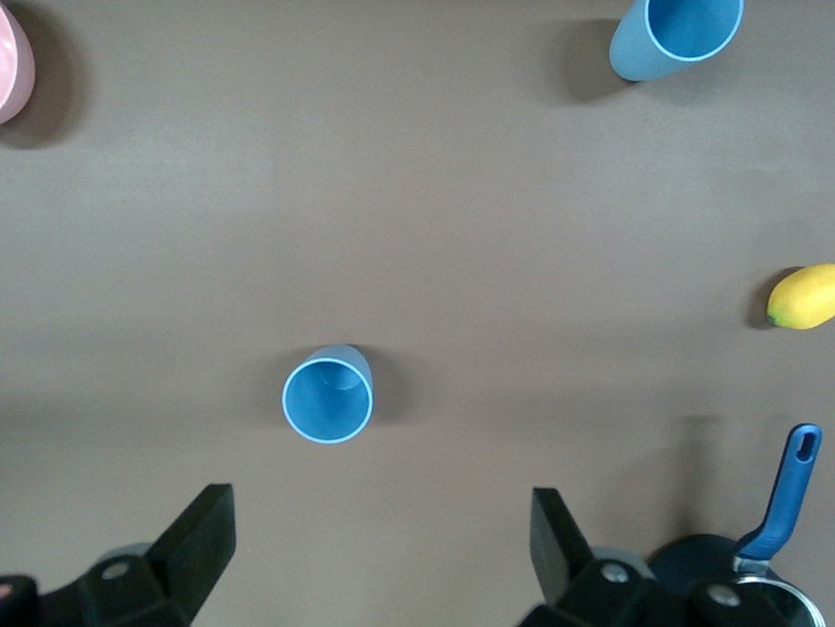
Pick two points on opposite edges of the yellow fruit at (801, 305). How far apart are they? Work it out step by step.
Physical size ≈ 6.1 cm
Edge pixels: (801, 269), (801, 328)
Size in pixels = 328 - 269 = 59 px
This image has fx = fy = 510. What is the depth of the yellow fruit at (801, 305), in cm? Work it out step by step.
Depth = focal length * physical size / size in pixels = 510 * 6.1 / 59 = 52.7 cm
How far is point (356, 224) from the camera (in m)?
0.520
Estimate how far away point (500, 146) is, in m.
0.510
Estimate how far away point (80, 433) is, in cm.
55.5
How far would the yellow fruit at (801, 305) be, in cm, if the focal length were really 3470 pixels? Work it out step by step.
Depth = focal length * physical size / size in pixels = 3470 * 6.1 / 59 = 358.8 cm
